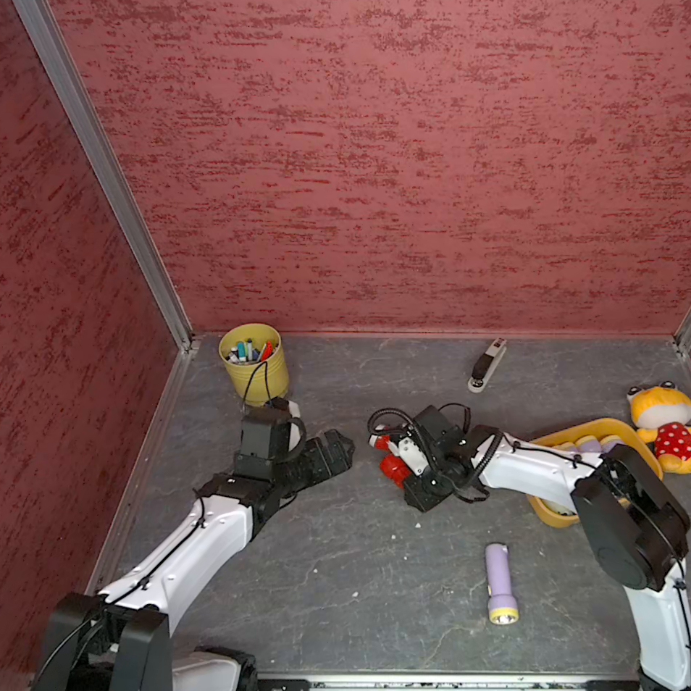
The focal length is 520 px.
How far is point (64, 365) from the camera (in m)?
0.844
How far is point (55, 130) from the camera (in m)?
0.823
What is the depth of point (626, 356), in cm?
120.5
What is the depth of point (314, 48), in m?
0.789
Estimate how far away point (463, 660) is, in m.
0.799
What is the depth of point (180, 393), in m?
1.147
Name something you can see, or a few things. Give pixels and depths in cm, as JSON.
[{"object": "purple flashlight front", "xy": [503, 607], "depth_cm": 82.0}, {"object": "orange plush toy", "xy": [662, 413], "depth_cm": 103.5}, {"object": "black beige stapler", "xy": [485, 366], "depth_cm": 111.6}]
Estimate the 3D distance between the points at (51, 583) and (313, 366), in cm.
61.0
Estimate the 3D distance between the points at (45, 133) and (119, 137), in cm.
12.9
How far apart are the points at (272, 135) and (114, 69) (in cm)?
25.1
